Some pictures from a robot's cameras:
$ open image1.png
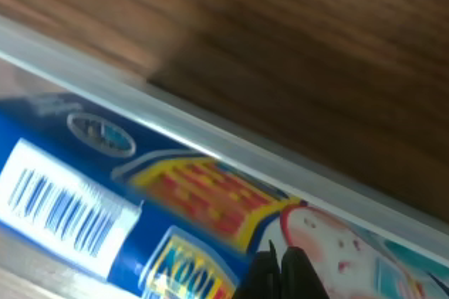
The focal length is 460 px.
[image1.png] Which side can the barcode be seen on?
left

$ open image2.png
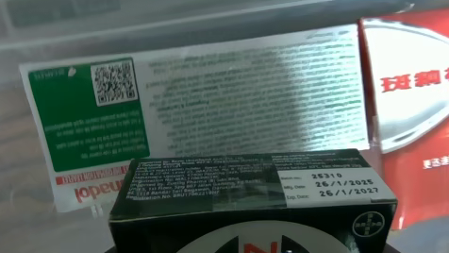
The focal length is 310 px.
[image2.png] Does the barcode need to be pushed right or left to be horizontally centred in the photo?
right

